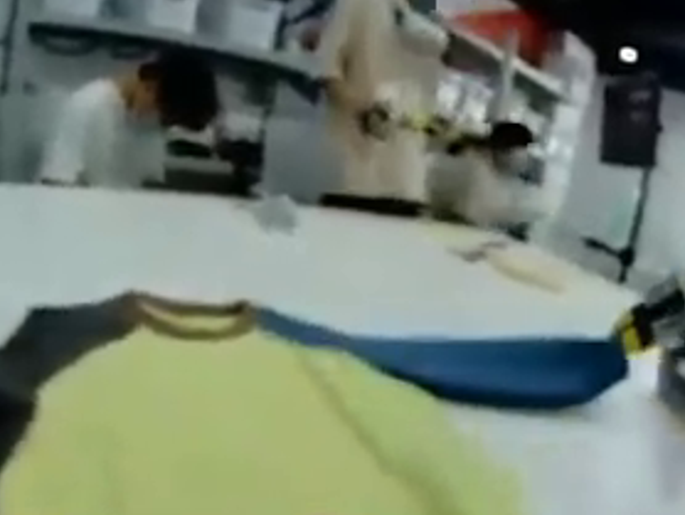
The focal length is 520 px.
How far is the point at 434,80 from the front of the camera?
5.463 feet

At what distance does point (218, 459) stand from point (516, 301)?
78.6cm

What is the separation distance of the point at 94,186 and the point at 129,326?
3.763 feet

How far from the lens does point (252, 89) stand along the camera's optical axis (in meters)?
2.96

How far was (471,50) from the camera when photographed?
341.2 centimetres

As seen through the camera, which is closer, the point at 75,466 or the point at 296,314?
the point at 75,466

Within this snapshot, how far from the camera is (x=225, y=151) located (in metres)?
2.56

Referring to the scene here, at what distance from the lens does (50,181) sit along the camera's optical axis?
129.5 centimetres

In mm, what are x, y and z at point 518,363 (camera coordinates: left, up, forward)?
(-205, -112, 564)

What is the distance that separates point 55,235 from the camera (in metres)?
0.65

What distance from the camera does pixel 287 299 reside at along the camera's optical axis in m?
0.64

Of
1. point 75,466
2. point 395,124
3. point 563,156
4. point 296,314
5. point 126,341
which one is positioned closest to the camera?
point 75,466

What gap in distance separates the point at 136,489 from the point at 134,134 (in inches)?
57.64

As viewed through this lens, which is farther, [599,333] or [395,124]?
[395,124]

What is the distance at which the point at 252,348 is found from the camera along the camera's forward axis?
18.40 inches

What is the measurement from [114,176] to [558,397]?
138.6 cm

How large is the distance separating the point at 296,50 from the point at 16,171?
5.257 feet

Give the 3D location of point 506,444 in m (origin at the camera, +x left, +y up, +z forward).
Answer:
(-0.154, -0.157, 0.430)

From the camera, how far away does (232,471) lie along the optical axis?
0.971 feet

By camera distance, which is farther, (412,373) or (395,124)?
(395,124)

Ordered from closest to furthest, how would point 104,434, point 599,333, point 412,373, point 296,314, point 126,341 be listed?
point 104,434
point 126,341
point 412,373
point 296,314
point 599,333

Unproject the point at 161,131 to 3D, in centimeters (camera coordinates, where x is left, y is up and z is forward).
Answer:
(58.5, 42.9, 163.8)

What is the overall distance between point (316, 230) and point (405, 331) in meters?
0.50
